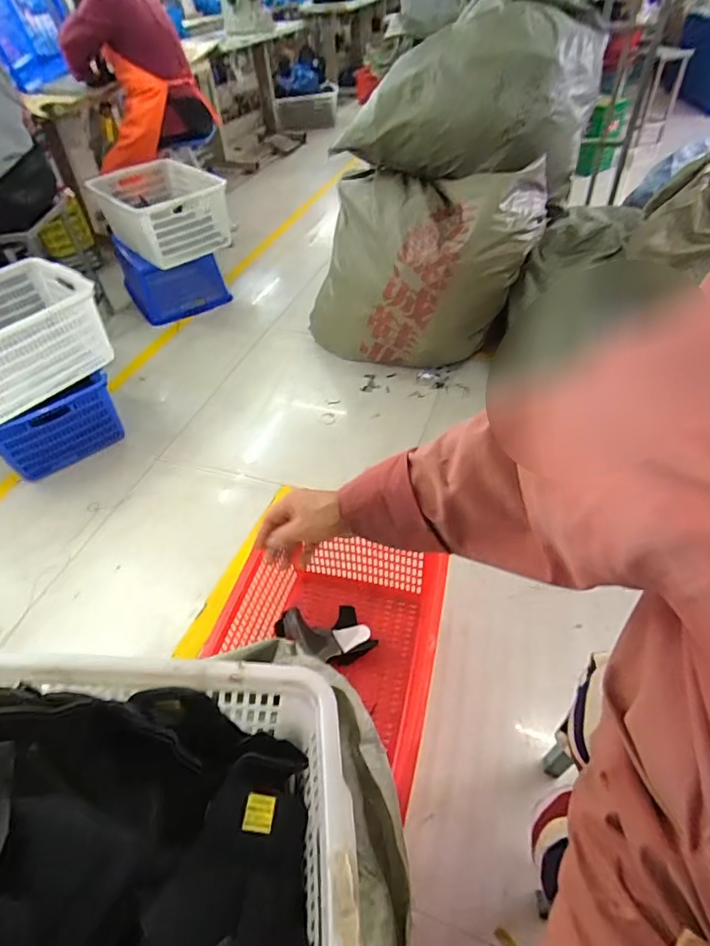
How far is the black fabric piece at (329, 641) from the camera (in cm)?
110.4
